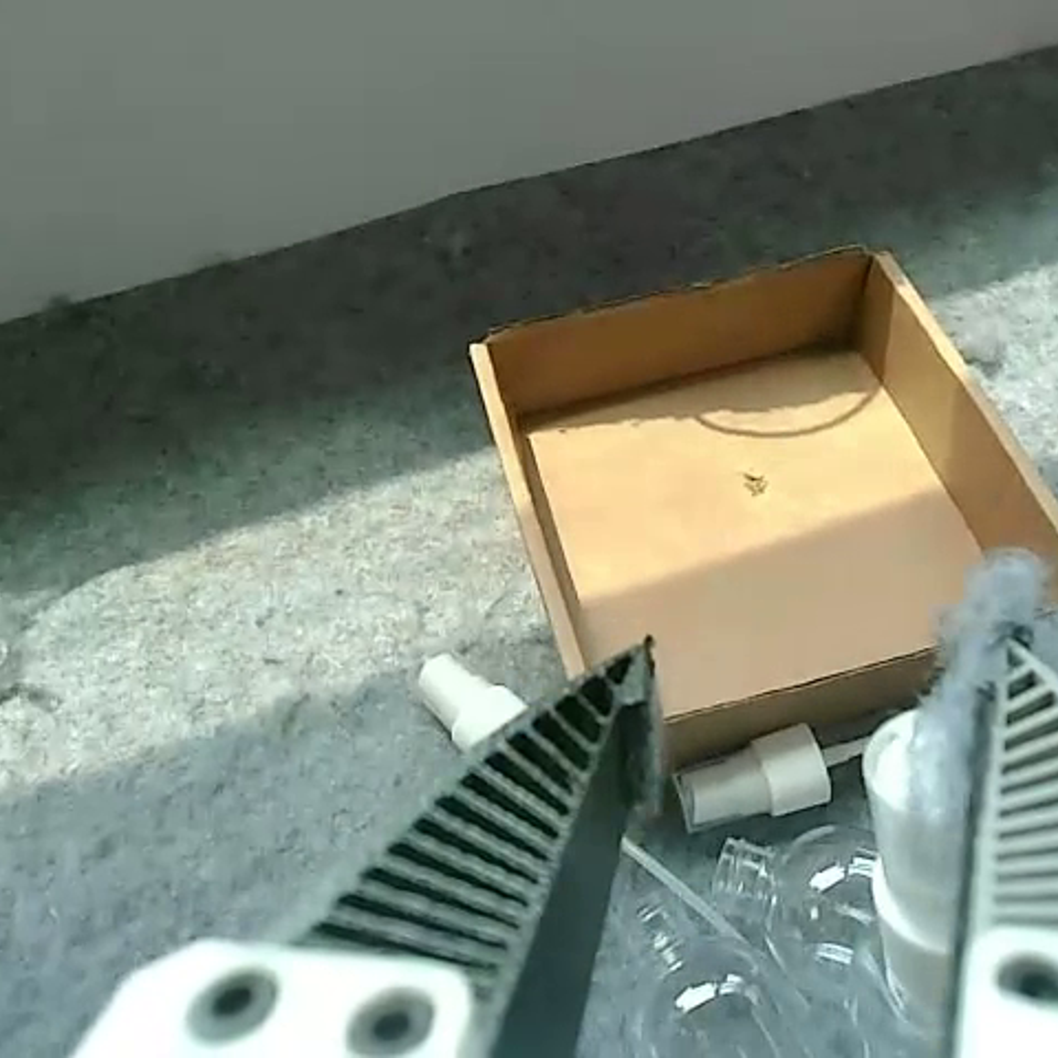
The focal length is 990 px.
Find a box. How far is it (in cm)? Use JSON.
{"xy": [748, 508], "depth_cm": 33.9}
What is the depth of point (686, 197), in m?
0.429
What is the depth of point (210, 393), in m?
0.374
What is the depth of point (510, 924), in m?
0.087
